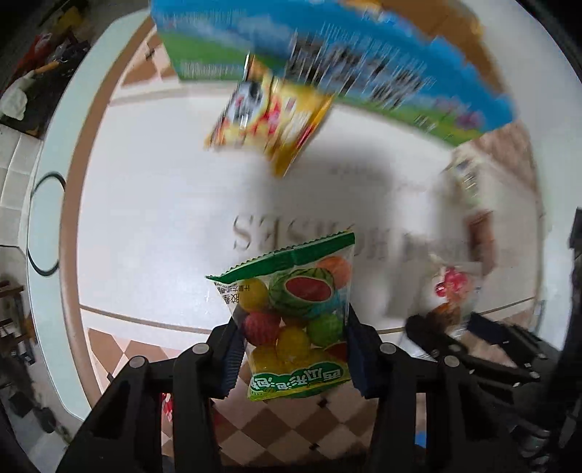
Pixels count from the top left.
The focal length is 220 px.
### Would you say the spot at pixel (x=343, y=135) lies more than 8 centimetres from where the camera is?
Yes

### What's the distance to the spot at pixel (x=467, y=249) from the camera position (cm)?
~20.8 centimetres

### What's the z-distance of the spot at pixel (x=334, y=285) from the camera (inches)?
~3.6 inches

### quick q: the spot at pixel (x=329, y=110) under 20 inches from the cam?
Yes

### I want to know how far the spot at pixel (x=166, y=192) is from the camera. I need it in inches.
~6.0 inches

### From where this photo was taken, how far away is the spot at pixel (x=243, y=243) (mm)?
~165 millimetres

